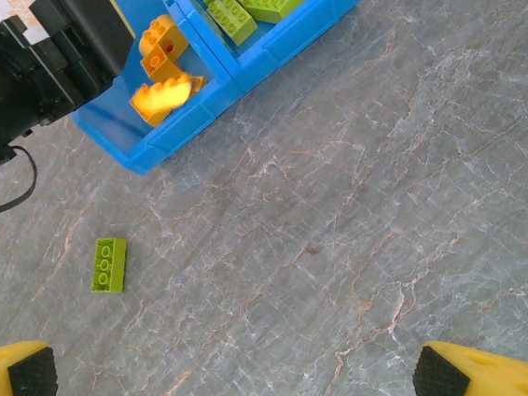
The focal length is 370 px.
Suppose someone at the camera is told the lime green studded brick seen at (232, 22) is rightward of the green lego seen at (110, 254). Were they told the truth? yes
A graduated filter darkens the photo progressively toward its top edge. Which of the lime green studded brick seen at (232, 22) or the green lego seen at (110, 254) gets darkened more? the lime green studded brick
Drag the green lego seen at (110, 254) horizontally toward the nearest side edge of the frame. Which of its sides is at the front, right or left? left
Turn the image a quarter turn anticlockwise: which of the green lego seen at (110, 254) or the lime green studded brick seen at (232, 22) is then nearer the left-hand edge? the lime green studded brick
